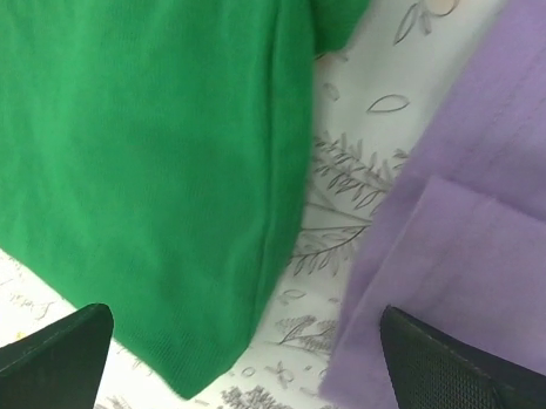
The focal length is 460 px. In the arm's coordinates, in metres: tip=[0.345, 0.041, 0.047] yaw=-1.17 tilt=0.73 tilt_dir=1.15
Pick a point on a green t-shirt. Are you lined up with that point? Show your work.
Green t-shirt: pixel (110, 123)
Spot straight below the gripper: (274, 293)
Offset right in the picture ≈ -0.065 m
Offset up in the picture ≈ 0.057 m
Picture right, in the arm's axes = (cos(yaw), sin(yaw)) = (cos(-1.17), sin(-1.17)) = (0.390, -0.921)
Picture up, in the arm's axes = (-sin(yaw), cos(yaw)) = (0.921, 0.390)
Move = offset right * picture right + offset up * picture up = -0.065 * (0.390, -0.921) + 0.057 * (0.921, 0.390) = (0.027, 0.082) m
Target = tip + move = (0.345, 0.041) + (0.027, 0.082) = (0.372, 0.123) m
Distance to move = sqrt(0.027^2 + 0.082^2) = 0.086 m
Lined up (within 0.02 m)? 0.086 >= 0.02, so no
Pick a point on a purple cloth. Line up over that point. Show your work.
Purple cloth: pixel (531, 131)
Spot straight below the gripper: (274, 293)
Offset right in the picture ≈ 0.069 m
Offset up in the picture ≈ 0.060 m
Picture right, in the arm's axes = (cos(yaw), sin(yaw)) = (cos(-1.17), sin(-1.17)) = (0.390, -0.921)
Picture up, in the arm's axes = (-sin(yaw), cos(yaw)) = (0.921, 0.390)
Move = offset right * picture right + offset up * picture up = 0.069 * (0.390, -0.921) + 0.060 * (0.921, 0.390) = (0.082, -0.040) m
Target = tip + move = (0.345, 0.041) + (0.082, -0.040) = (0.427, 0.001) m
Distance to move = sqrt(0.082^2 + (-0.040)^2) = 0.091 m
Lined up before moving (within 0.02 m)? 0.091 >= 0.02, so no
